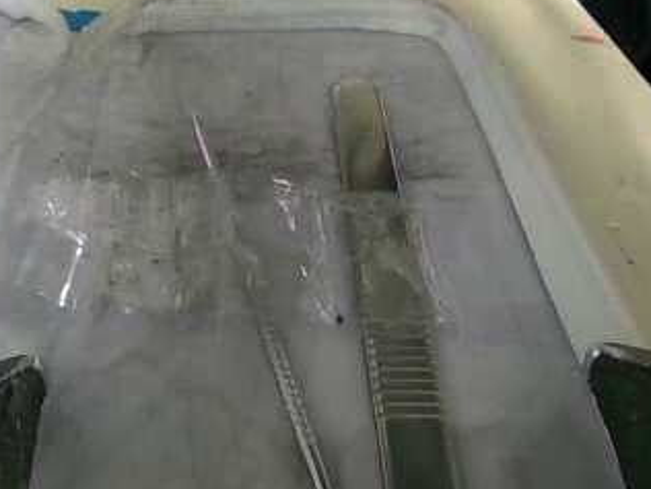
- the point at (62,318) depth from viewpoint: 10.6 cm
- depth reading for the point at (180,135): 14.0 cm
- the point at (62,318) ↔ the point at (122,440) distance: 2.1 cm
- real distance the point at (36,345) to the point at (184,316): 2.0 cm
